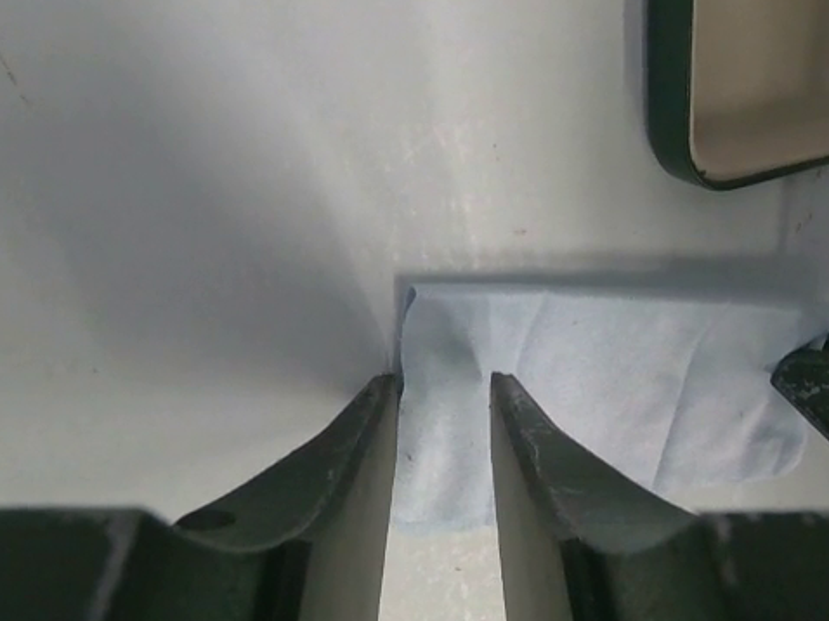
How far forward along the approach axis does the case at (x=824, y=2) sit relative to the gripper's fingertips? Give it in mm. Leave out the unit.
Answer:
77
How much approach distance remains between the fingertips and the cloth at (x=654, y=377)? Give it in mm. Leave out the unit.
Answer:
16
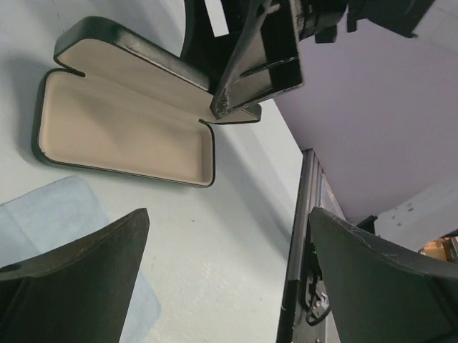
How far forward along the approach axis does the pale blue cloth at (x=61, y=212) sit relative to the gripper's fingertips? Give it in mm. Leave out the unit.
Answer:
18
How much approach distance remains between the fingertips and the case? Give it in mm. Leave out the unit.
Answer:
126
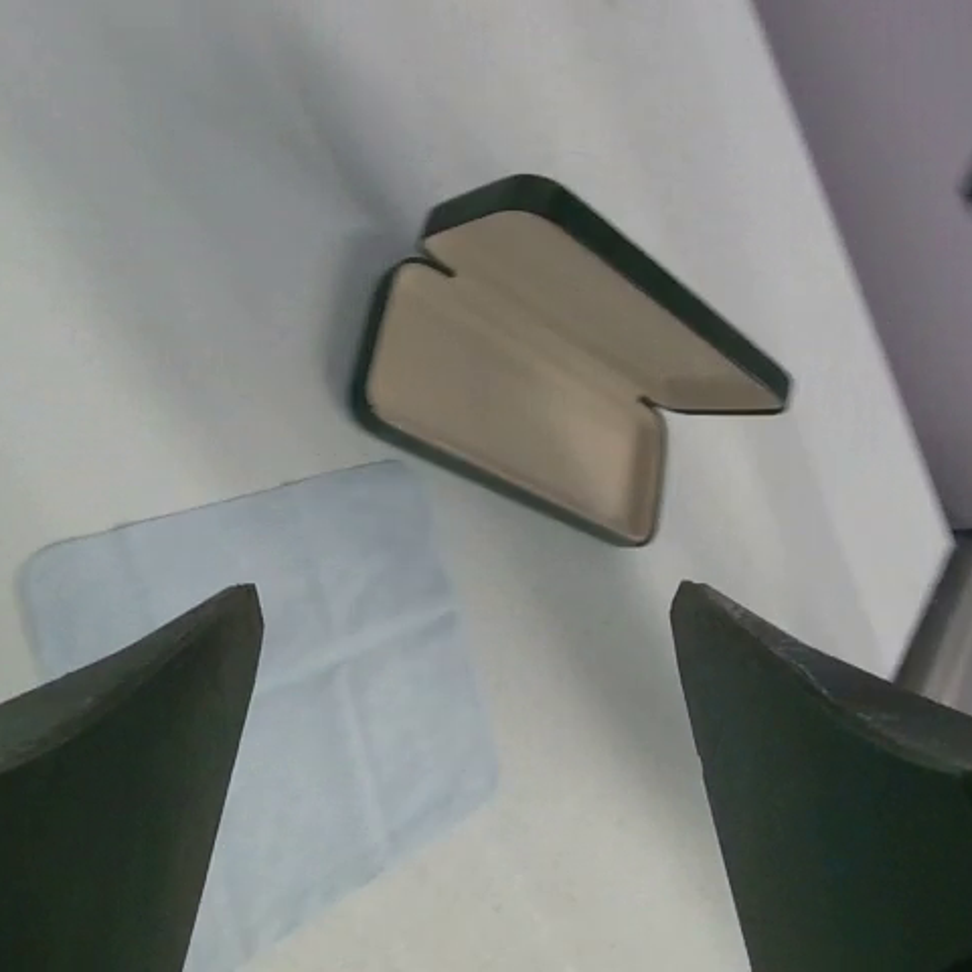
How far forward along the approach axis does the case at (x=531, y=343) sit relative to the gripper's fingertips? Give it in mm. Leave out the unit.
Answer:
186
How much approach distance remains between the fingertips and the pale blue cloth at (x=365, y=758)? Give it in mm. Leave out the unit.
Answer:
19
